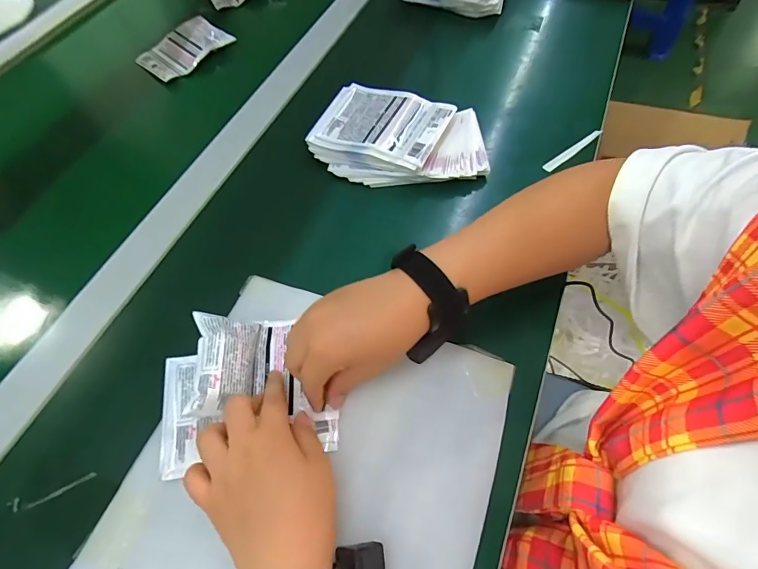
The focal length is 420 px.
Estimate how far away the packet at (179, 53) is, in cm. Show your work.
Opposite edges: (136, 62), (235, 38)
Real size: about 15.7 cm
Size in the image = sqrt((235 - 136)^2 + (62 - 38)^2) = 102 px
Distance from the camera = focal length * real size / size in the image = 420 * 15.7 / 102 = 64.6 cm
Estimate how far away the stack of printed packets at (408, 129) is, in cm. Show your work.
Opposite edges: (304, 138), (489, 170)
Real size: about 22.6 cm
Size in the image = sqrt((489 - 304)^2 + (170 - 138)^2) = 188 px
Distance from the camera = focal length * real size / size in the image = 420 * 22.6 / 188 = 50.5 cm
